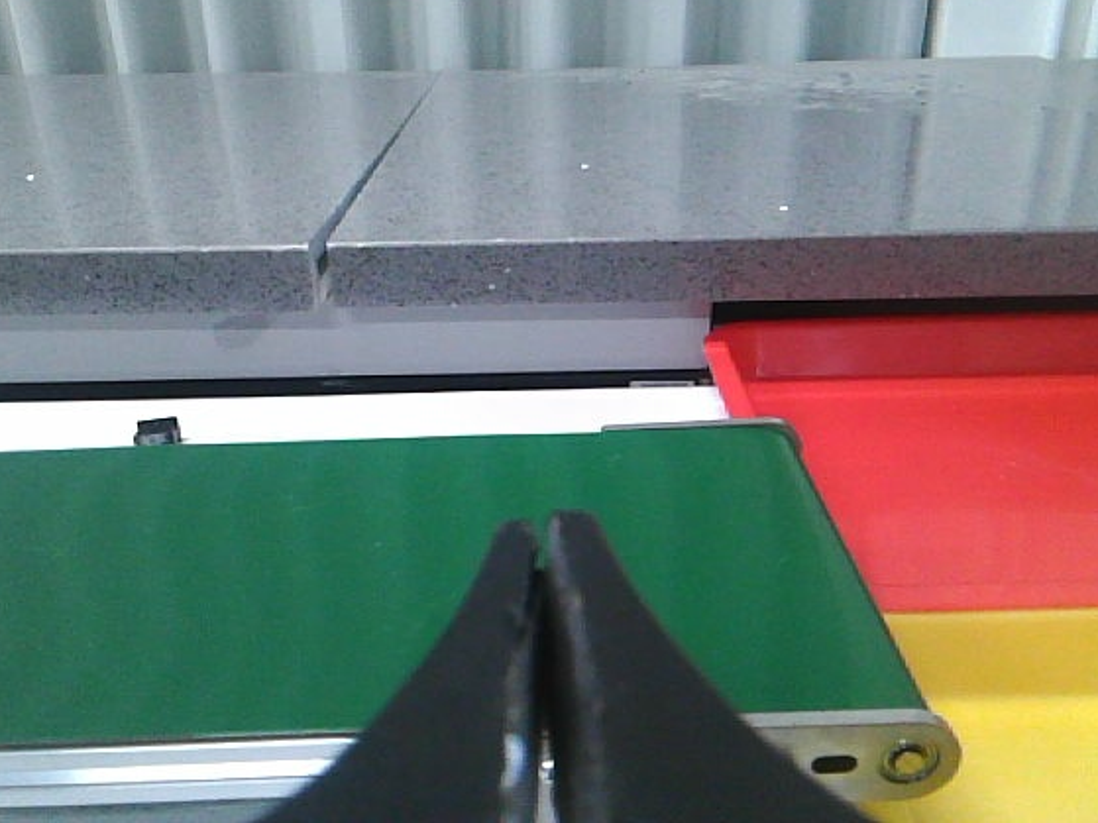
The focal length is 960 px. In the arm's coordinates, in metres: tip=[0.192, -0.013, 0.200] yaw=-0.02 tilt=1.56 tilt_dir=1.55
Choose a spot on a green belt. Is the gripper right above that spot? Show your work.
Green belt: pixel (311, 568)
Spot straight below the gripper: below the image
Offset right in the image ≈ -0.080 m
Offset up in the image ≈ 0.167 m
Image right, in the arm's axes = (cos(yaw), sin(yaw)) = (cos(-0.02), sin(-0.02)) = (1.000, -0.020)
Image up, in the arm's axes = (-sin(yaw), cos(yaw)) = (0.020, 1.000)
Move = offset right * image right + offset up * image up = -0.080 * (1.000, -0.020) + 0.167 * (0.020, 1.000) = (-0.077, 0.169) m
New position = tip + move = (0.192, -0.013) + (-0.077, 0.169) = (0.115, 0.156) m
Length of the move = sqrt((-0.077)^2 + 0.169^2) = 0.186 m
Lined up (within 0.02 m)? 0.186 >= 0.02, so no
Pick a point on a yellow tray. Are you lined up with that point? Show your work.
Yellow tray: pixel (1055, 708)
Spot straight below the gripper: below the image
Offset right in the image ≈ 0.170 m
Offset up in the image ≈ 0.170 m
Image right, in the arm's axes = (cos(yaw), sin(yaw)) = (cos(-0.02), sin(-0.02)) = (1.000, -0.020)
Image up, in the arm's axes = (-sin(yaw), cos(yaw)) = (0.020, 1.000)
Move = offset right * image right + offset up * image up = 0.170 * (1.000, -0.020) + 0.170 * (0.020, 1.000) = (0.173, 0.167) m
New position = tip + move = (0.192, -0.013) + (0.173, 0.167) = (0.365, 0.154) m
Length of the move = sqrt(0.173^2 + 0.167^2) = 0.240 m
Lined up (within 0.02 m)? 0.240 >= 0.02, so no
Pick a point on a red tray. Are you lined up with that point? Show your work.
Red tray: pixel (977, 450)
Spot straight below the gripper: below the image
Offset right in the image ≈ 0.213 m
Offset up in the image ≈ 0.340 m
Image right, in the arm's axes = (cos(yaw), sin(yaw)) = (cos(-0.02), sin(-0.02)) = (1.000, -0.020)
Image up, in the arm's axes = (-sin(yaw), cos(yaw)) = (0.020, 1.000)
Move = offset right * image right + offset up * image up = 0.213 * (1.000, -0.020) + 0.340 * (0.020, 1.000) = (0.220, 0.336) m
New position = tip + move = (0.192, -0.013) + (0.220, 0.336) = (0.412, 0.323) m
Length of the move = sqrt(0.220^2 + 0.336^2) = 0.402 m
Lined up (within 0.02 m)? 0.402 >= 0.02, so no
